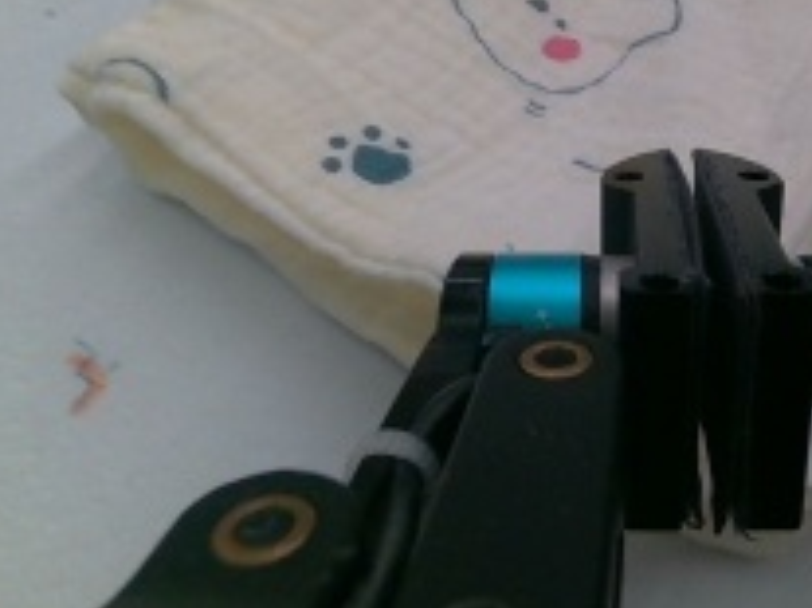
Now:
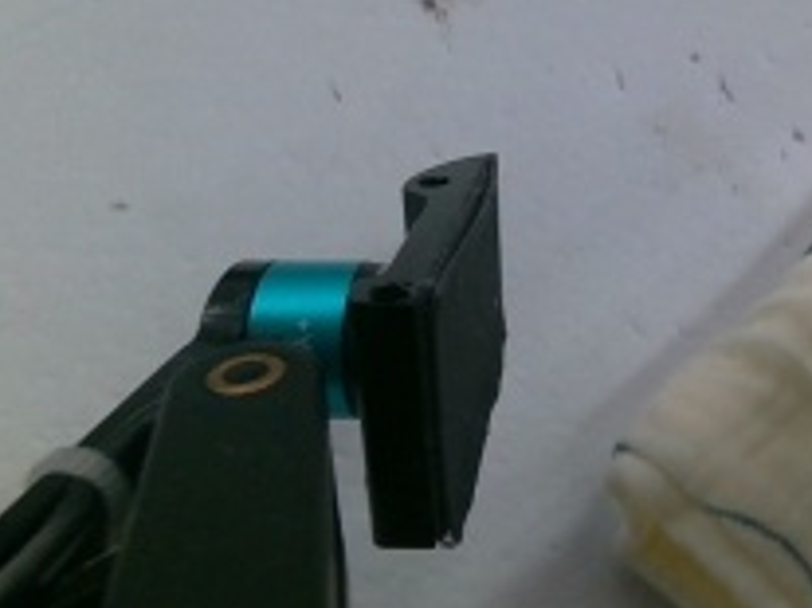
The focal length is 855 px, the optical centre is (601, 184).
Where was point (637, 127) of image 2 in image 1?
out of view
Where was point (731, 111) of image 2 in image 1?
out of view
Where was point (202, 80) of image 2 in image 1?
out of view
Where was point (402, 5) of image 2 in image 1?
out of view
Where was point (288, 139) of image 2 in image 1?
out of view
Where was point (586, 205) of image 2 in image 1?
out of view
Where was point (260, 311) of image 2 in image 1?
on the gripper
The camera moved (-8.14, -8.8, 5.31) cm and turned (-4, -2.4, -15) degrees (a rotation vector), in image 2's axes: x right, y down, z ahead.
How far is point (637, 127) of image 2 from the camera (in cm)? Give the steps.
In image 1: out of view, so can't triangulate
Depth ≈ 15.9 cm
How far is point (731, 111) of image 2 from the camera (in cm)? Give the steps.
In image 1: out of view, so can't triangulate
Depth ≈ 16.4 cm
